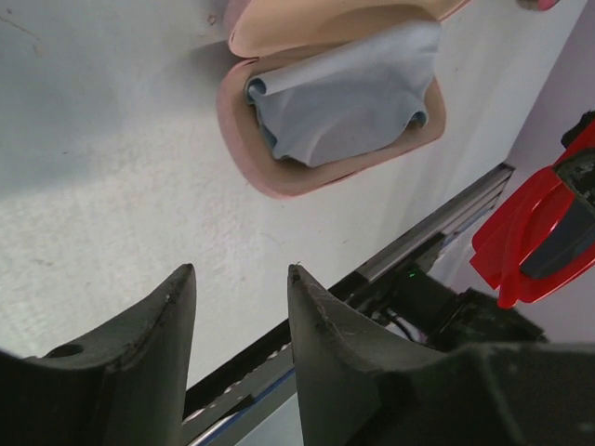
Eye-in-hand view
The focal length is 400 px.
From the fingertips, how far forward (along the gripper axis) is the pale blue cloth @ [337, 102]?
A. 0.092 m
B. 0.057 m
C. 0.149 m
A.

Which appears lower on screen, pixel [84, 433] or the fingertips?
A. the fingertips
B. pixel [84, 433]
B.

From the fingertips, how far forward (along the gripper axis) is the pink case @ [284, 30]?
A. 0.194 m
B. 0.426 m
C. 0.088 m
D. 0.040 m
C.

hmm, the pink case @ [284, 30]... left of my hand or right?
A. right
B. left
A.

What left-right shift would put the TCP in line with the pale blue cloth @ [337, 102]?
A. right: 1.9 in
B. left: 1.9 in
A.

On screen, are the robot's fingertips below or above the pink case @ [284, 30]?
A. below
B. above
A.

